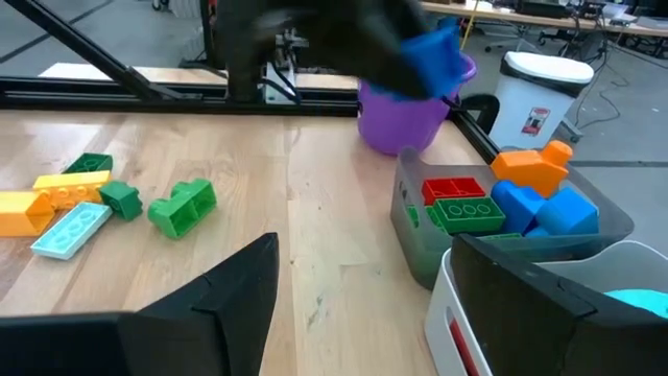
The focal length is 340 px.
Input: Would the spot at pixel (604, 92) be farther from the viewpoint than the spot at pixel (242, 240)? Return a boolean.
Output: True
Input: From where this photo was taken, how far away is the spot at pixel (506, 94)?
Output: Depth: 182.4 centimeters.
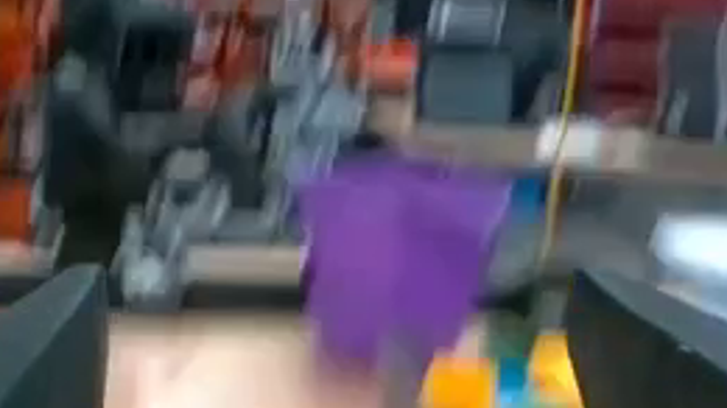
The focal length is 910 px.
Input: Would the spot at pixel (627, 205) be farther from the viewpoint than the spot at pixel (652, 269)? Return a boolean.
Output: True
Input: From where this photo was taken, how far away is the spot at pixel (700, 364)?
Output: Depth: 8.4 centimeters.
